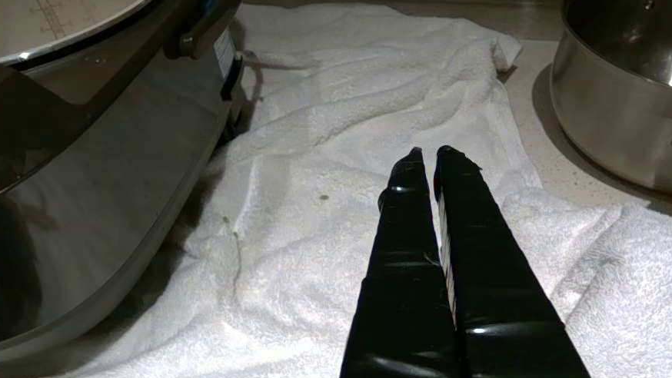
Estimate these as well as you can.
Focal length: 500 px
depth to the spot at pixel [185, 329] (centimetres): 34.6
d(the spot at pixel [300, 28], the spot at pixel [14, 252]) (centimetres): 43.6
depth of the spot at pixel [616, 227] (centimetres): 30.9
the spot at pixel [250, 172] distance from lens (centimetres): 44.5
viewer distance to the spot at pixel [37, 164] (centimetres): 25.2
